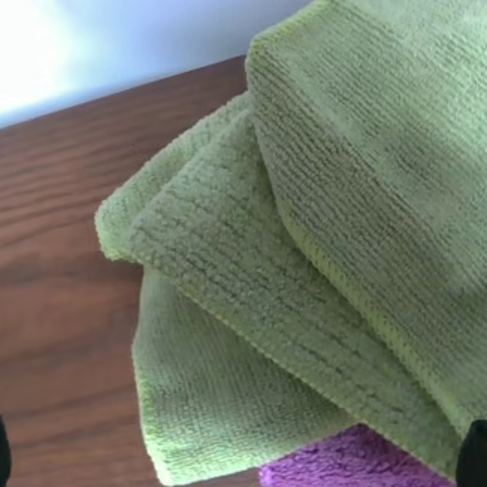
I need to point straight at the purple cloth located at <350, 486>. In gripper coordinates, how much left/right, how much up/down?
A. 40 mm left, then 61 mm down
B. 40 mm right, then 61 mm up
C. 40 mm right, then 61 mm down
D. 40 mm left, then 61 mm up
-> C
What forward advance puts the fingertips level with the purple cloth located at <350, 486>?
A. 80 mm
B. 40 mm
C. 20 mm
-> B
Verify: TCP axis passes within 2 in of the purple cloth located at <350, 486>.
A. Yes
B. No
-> B
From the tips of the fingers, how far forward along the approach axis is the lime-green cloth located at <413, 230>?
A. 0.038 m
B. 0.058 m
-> B
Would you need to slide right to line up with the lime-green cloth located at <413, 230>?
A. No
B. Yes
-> B
